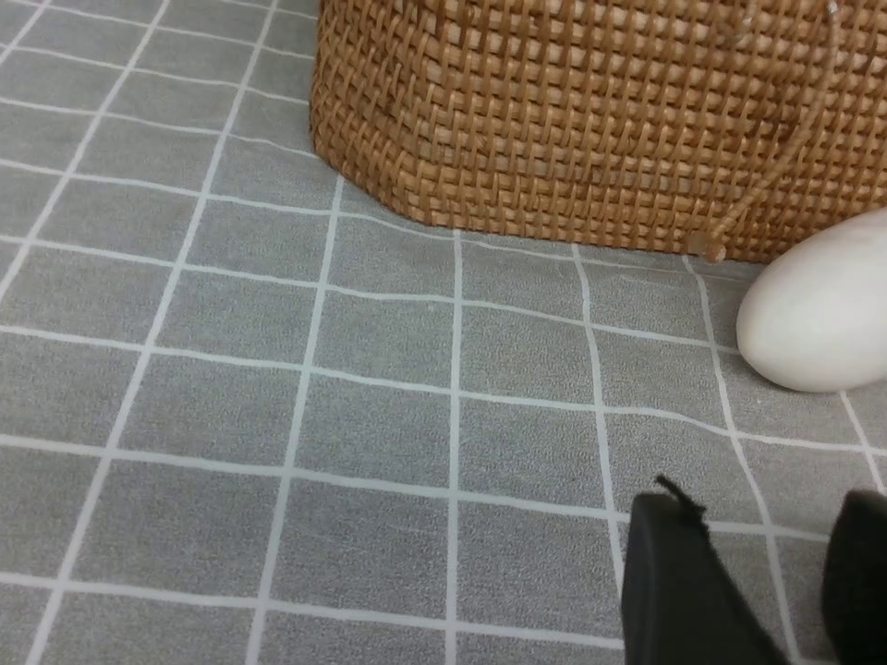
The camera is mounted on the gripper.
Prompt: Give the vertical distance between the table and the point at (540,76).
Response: Its height is 68 mm.

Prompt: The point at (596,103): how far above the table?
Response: It's 61 mm up.

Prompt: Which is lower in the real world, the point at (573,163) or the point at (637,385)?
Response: It's the point at (637,385).

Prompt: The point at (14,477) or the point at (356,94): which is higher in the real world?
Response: It's the point at (356,94).

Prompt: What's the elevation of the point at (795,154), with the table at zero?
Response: It's 53 mm up.

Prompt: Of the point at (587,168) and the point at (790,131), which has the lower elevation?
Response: The point at (587,168) is lower.

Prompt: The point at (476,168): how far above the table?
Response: It's 29 mm up.

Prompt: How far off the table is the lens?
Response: It's 201 mm up.

